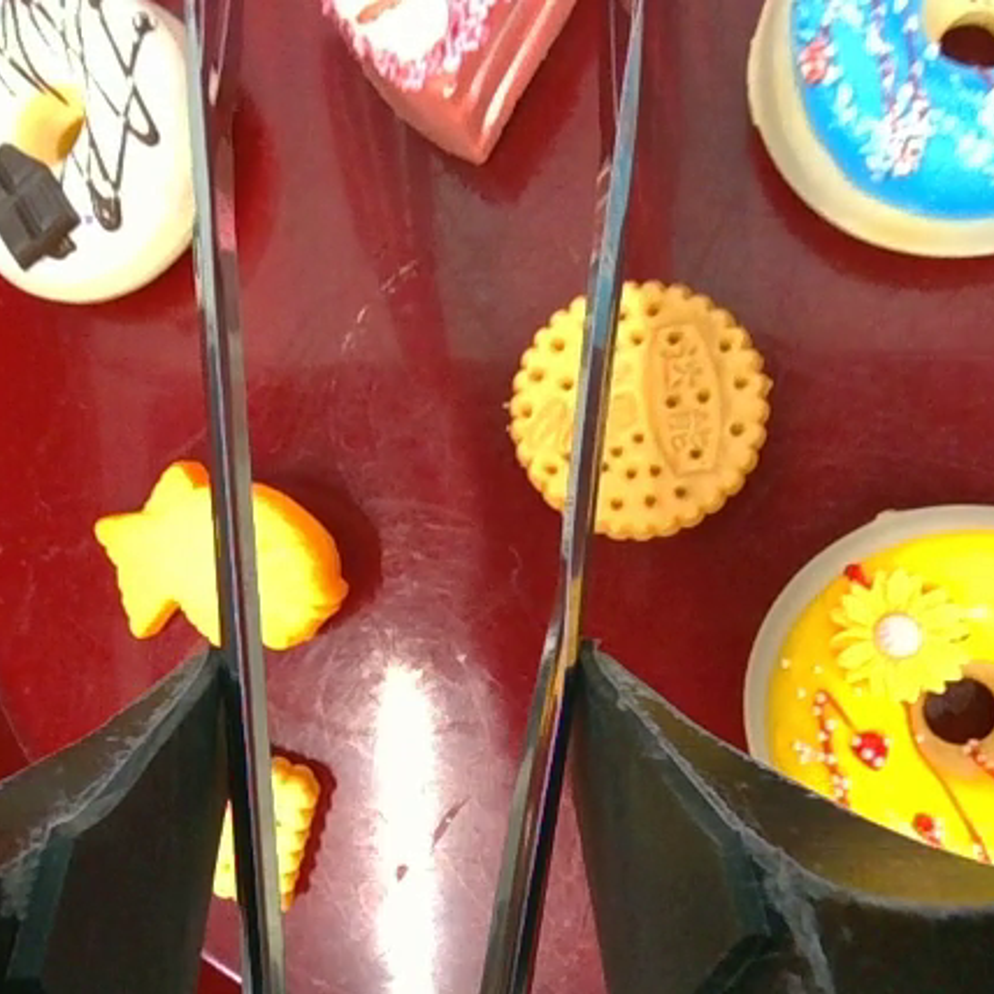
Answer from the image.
| the fish-shaped biscuit at pixel [298, 570] lateral displacement from the jaws | left: 2 centimetres |
| gripper advance to level with the round orange biscuit at pixel [642, 412] | 6 centimetres |
| range to the red tray at pixel [944, 395] from gripper tips | 11 centimetres |
| the round orange biscuit at pixel [642, 412] L/R of the jaws | right |
| gripper approach distance the fish-shaped biscuit at pixel [298, 570] | 4 centimetres |
